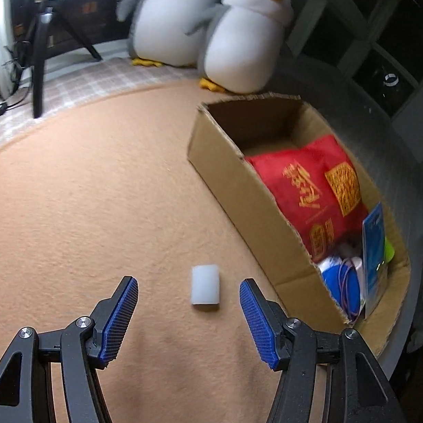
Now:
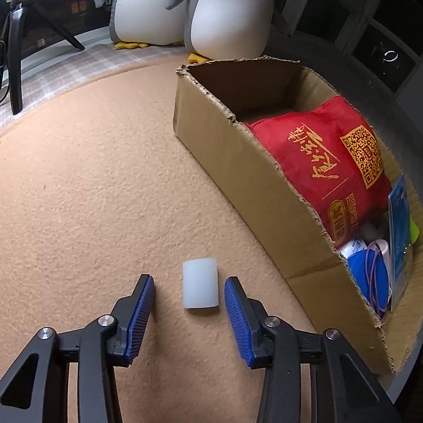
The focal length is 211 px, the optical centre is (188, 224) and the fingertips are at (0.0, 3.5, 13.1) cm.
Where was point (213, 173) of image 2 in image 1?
[218, 196]
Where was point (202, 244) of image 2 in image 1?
[207, 253]
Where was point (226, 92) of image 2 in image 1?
[235, 124]
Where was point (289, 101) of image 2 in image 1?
[288, 130]
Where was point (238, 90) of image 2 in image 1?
[246, 123]
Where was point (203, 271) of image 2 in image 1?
[208, 275]
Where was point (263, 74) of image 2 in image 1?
[268, 110]
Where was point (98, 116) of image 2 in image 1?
[119, 133]
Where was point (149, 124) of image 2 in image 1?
[165, 146]
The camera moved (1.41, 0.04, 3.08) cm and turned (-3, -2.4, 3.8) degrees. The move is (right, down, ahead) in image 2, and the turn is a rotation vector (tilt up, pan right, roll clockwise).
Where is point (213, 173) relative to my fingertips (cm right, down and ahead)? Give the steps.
Match in image 1: (218, 196)
Lens distortion: small
Without the rotation = (218, 196) rotated by (3, 2.4, -3.8) degrees = (225, 182)
Disparity in x = 225 − 213 = 12 px
Pixels from centre = 225 − 188 = 37 px
Depth = (focal length × move right − pixels from centre × move ahead) / disparity = (211 × 1.41 − 37 × 3.08) / 12 = (297.51 − 113.96) / 12 = 183.55 / 12 = 15.3 cm
Right of the camera = (x − centre x) × depth / focal length = (213 − 188) × 15.3 / 211 = 1.8 cm
Down from the camera = (y − centre y) × depth / focal length = (173 − 224) × 15.3 / 211 = -3.7 cm
From the fingertips = (right, down, depth) − fingertips = (1.8, -3.7, 15.3) − (0.0, 3.5, 13.1) = (1.8, -7.2, 2.2) cm
Between the fingers? no
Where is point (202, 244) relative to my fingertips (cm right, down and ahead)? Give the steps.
Match in image 1: (207, 253)
Lens distortion: small
Without the rotation = (207, 253) rotated by (3, 2.4, -3.8) degrees = (217, 240)
Disparity in x = 217 − 202 = 15 px
Pixels from centre = 217 − 188 = 29 px
Depth = (focal length × move right − pixels from centre × move ahead) / disparity = (211 × 1.41 − 29 × 3.08) / 15 = (297.51 − 89.32) / 15 = 208.19 / 15 = 13.9 cm
Right of the camera = (x − centre x) × depth / focal length = (202 − 188) × 13.9 / 211 = 0.9 cm
Down from the camera = (y − centre y) × depth / focal length = (244 − 224) × 13.9 / 211 = 1.3 cm
From the fingertips = (right, down, depth) − fingertips = (0.9, 1.3, 13.9) − (0.0, 3.5, 13.1) = (0.9, -2.2, 0.8) cm
Between the fingers? no
